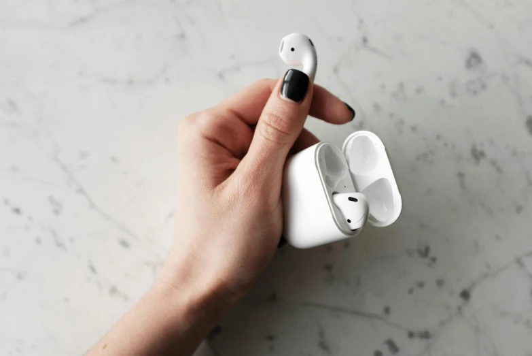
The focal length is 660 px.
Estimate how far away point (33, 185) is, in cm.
35.0
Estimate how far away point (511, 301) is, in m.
0.330
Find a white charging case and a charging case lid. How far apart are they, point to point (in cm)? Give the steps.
White charging case: pixel (334, 178), depth ~ 28.9 cm
Charging case lid: pixel (373, 176), depth ~ 29.0 cm
Difference across the image ~ 1.7 cm
Depth difference = 29.0 - 28.9 = 0.1 cm
Distance = sqrt(difference across the image**2 + depth difference**2) = sqrt(1.7**2 + 0.1**2) = 1.7 cm
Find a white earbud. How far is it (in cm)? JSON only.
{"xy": [299, 53], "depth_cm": 28.6}
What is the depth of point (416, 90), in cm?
35.7
